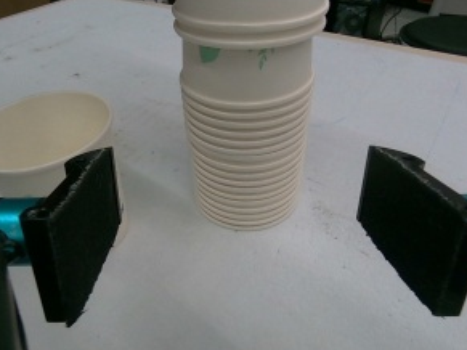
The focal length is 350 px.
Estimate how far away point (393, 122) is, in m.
0.299
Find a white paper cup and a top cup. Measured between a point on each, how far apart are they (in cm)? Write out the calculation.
White paper cup: at (52, 127), depth ≈ 20.7 cm
Top cup: at (241, 15), depth ≈ 14.1 cm
Difference in the image plane ≈ 11.2 cm
Depth difference = 20.7 - 14.1 = 6.6 cm
Total distance = sqrt(difference in the image plane^2 + depth difference^2) = sqrt(11.2^2 + 6.6^2) = 13.0 cm
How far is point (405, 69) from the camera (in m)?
0.369
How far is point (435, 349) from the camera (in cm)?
16.1
